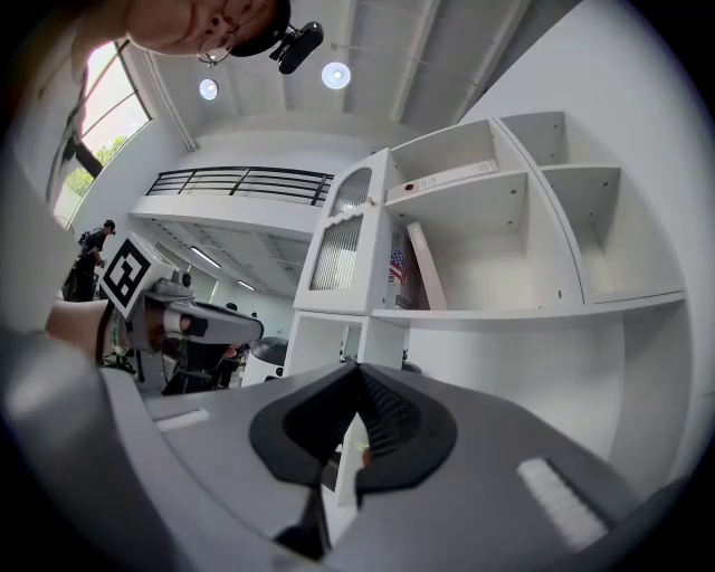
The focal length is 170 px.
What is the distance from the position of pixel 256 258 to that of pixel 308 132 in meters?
2.872

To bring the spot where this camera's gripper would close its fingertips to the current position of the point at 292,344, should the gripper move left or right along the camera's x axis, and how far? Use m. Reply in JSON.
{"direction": "left", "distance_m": 0.205}

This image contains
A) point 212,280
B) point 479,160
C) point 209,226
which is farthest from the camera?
point 212,280

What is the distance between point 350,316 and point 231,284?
288.46 inches

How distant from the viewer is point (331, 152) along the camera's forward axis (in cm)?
275.0

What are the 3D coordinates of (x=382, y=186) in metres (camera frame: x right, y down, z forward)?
(0.075, -0.303, 0.483)

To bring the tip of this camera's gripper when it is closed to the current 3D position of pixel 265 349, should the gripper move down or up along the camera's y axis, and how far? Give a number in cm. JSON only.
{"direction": "down", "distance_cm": 36.2}

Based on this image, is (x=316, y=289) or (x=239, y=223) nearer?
(x=316, y=289)

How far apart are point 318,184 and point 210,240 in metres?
2.800

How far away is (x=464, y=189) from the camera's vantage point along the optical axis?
348 mm

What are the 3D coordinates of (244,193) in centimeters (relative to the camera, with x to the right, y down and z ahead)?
(-197.1, -153.4, 238.0)

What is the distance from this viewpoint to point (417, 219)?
49.0cm

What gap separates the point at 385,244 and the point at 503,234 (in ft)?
1.318

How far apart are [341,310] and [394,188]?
391mm

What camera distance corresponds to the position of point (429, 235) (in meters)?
0.549

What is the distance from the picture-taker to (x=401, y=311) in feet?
1.090

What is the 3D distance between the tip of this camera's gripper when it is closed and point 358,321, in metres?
0.278

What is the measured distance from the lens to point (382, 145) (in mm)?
2789

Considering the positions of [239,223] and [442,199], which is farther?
[239,223]

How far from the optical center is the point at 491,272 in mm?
445

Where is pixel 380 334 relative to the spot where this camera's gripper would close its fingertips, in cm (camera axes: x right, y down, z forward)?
(5.9, 7.1, 28.6)

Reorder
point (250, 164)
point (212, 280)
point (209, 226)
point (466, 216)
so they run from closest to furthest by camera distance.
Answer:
1. point (466, 216)
2. point (209, 226)
3. point (250, 164)
4. point (212, 280)

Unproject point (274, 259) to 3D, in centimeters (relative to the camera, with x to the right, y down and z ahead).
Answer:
(-171.4, -46.9, 320.4)

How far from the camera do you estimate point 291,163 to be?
268.5 centimetres

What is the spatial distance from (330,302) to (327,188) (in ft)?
8.790

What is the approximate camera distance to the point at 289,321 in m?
6.064

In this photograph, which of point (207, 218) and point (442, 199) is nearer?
point (442, 199)
